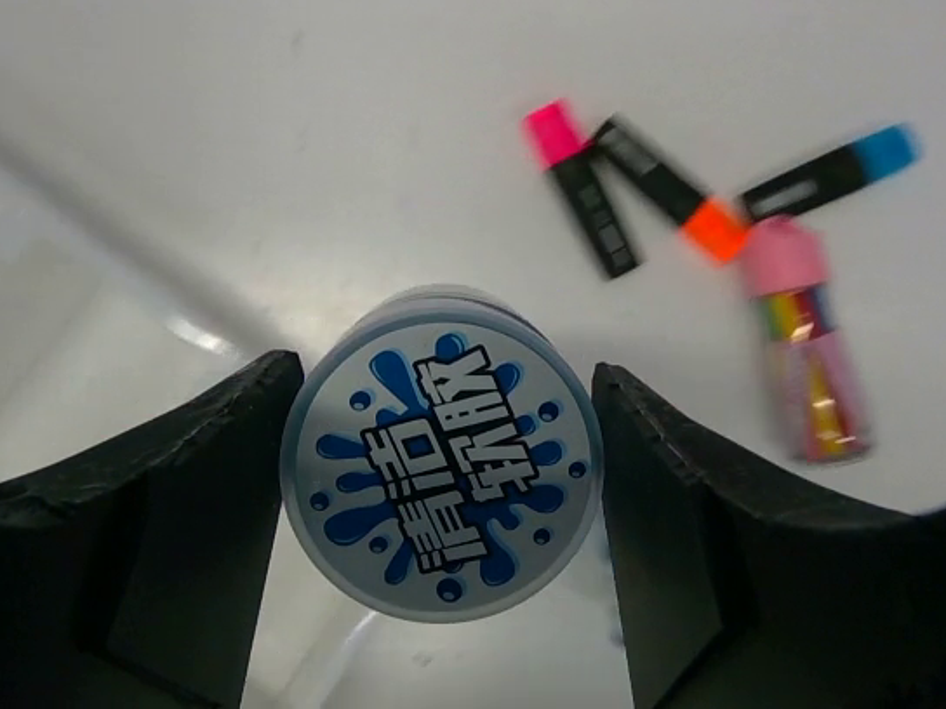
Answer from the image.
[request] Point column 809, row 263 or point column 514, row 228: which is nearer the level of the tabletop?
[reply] point column 514, row 228
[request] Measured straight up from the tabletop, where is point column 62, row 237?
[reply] 7.6 centimeters
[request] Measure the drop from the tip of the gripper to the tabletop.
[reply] 23.9 centimeters
